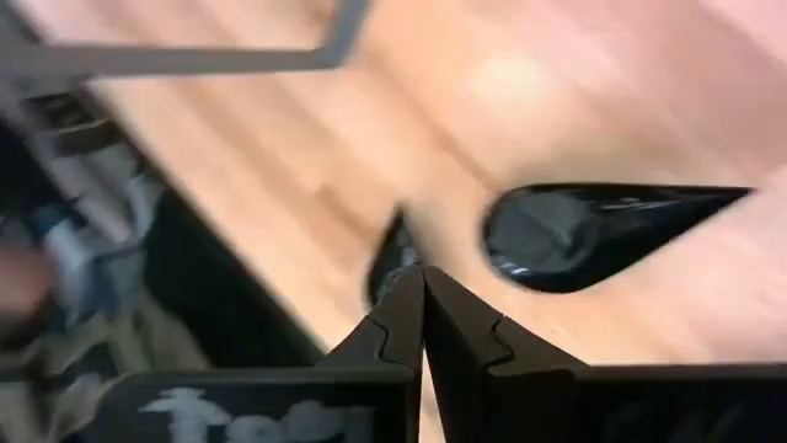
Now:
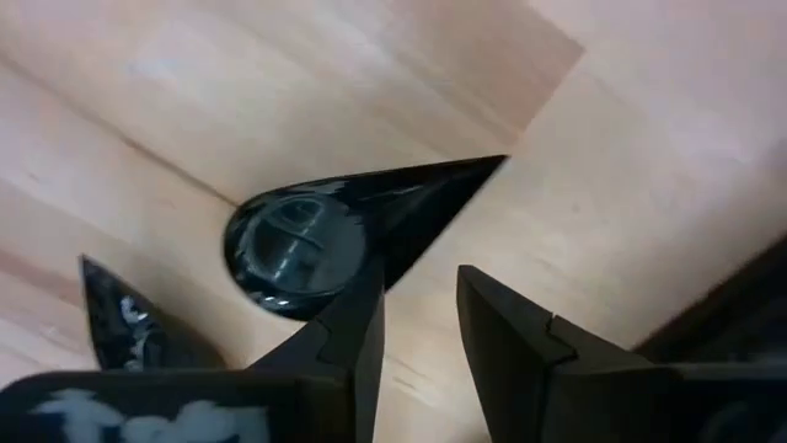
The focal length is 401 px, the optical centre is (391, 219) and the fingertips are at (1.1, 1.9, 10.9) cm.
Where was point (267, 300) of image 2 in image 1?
[505, 266]
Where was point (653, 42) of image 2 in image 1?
out of view
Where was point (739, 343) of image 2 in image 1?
out of view
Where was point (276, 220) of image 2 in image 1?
[526, 209]
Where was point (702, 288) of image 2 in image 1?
out of view
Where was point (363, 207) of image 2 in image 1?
[597, 211]
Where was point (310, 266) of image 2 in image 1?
[546, 249]
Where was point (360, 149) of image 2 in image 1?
[607, 165]
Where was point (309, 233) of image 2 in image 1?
[549, 223]
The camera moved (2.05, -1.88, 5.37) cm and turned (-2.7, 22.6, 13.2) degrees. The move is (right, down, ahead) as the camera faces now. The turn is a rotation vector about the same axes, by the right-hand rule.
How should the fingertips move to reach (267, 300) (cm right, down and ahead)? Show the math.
Same point in image 1: (505, 266)
Lens distortion: small
With the camera's turn undone = (505, 266) rotated by (2.7, -22.6, -13.2) degrees = (350, 237)
Shift in x = 350 - 267 = 83 px
Pixels from centre = 350 - 391 = -41 px
Depth = (focal length * move right - pixels from centre * move ahead) / shift = (401 * 2.05 - (-41) * 5.37) / 83 = (822.05 - (-220.17)) / 83 = 1042.22 / 83 = 12.6 cm
Right of the camera = (x - centre x) * depth / focal length = (267 - 391) * 12.6 / 401 = -3.9 cm
Down from the camera = (y - centre y) * depth / focal length = (300 - 219) * 12.6 / 401 = 2.5 cm
Offset = (right, down, depth) - fingertips = (-3.9, 2.5, 12.6) - (1.1, 1.9, 10.9) = (-5.0, 0.6, 1.7) cm
Would closing now pinch that exact spot? maybe
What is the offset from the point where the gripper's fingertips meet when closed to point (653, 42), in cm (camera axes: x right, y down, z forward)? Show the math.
Same point in image 1: out of view, so can't triangulate
Depth ~ 9.3 cm
Right of the camera = (x - centre x) * depth / focal length = (653 - 391) * 9.3 / 401 = 6.1 cm
Down from the camera = (y - centre y) * depth / focal length = (42 - 219) * 9.3 / 401 = -4.1 cm
Offset = (right, down, depth) - fingertips = (6.1, -4.1, 9.3) - (1.1, 1.9, 10.9) = (5.0, -6.0, -1.6) cm
Would closing now pinch that exact spot? no
